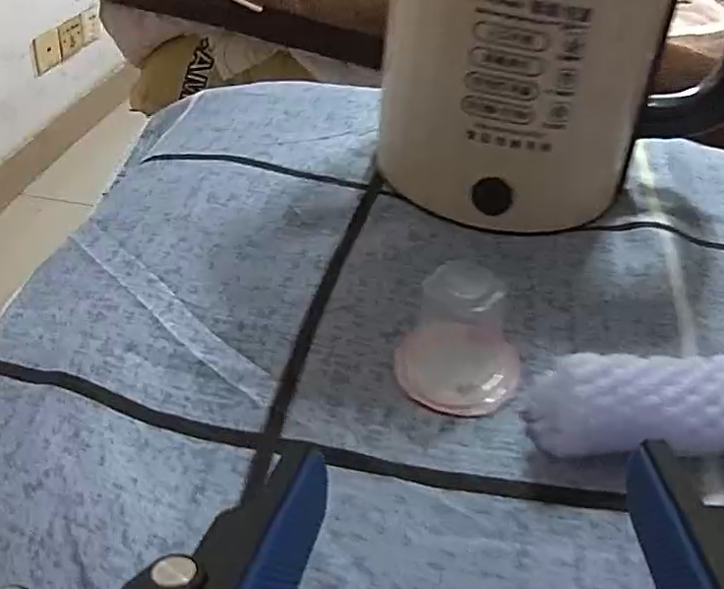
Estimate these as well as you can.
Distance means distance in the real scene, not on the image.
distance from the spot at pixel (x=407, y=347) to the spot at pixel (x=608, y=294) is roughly 0.10m
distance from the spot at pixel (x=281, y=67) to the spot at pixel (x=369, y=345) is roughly 0.54m
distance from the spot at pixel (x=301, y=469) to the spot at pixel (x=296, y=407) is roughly 0.10m
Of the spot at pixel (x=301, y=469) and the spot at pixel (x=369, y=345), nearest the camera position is the spot at pixel (x=301, y=469).
